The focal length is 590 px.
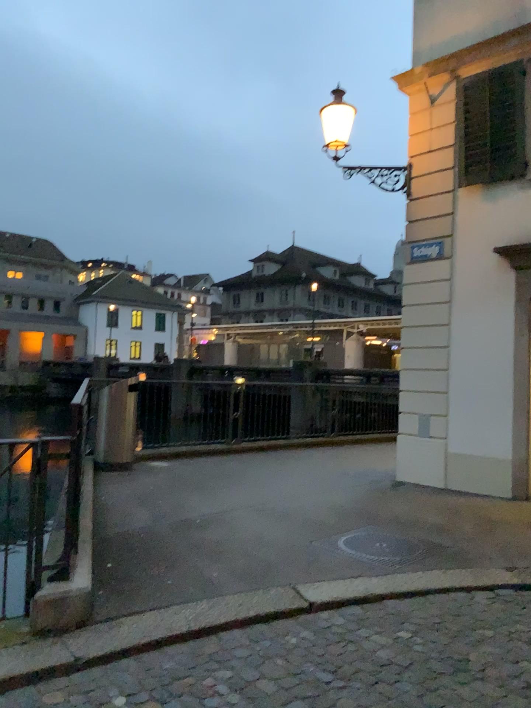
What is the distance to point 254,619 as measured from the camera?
340 centimetres

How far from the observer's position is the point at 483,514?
4.93 metres

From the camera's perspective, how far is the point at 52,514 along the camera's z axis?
3322 millimetres

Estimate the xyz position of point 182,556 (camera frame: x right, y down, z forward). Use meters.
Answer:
(-0.59, 1.51, 4.22)

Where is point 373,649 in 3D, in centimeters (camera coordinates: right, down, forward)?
(54, 151, 293)

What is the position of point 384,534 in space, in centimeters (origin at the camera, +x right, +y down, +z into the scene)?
(95, 149, 467)

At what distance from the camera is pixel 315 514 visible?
195 inches

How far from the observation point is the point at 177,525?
15.2 ft

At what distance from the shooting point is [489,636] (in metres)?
3.13

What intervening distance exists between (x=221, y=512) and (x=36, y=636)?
6.55ft

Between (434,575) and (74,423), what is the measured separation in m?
2.59

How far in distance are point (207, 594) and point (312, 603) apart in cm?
63

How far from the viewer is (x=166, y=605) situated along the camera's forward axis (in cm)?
332

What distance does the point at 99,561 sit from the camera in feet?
13.2

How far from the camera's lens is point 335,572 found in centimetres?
416
